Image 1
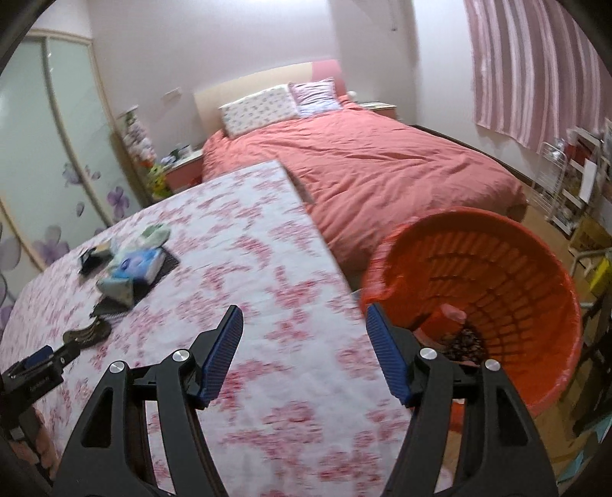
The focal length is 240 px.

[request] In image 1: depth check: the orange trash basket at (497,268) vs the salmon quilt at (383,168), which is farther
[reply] the salmon quilt
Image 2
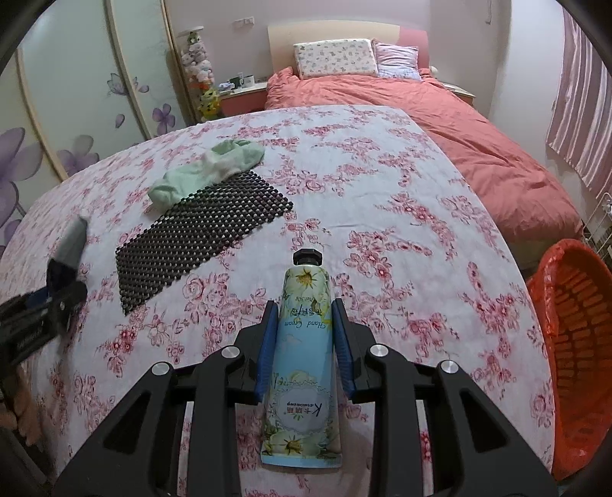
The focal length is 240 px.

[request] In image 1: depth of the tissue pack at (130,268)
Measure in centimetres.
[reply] 25.4 cm
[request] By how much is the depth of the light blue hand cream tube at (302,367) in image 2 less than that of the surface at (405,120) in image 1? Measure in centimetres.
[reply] 243.5 cm
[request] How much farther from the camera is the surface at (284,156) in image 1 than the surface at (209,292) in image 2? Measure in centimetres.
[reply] 108.1 cm
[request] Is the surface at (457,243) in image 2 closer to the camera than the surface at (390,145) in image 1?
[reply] yep
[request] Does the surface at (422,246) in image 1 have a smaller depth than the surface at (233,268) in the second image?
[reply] nope
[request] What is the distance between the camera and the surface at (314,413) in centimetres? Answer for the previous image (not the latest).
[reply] 13.4 cm
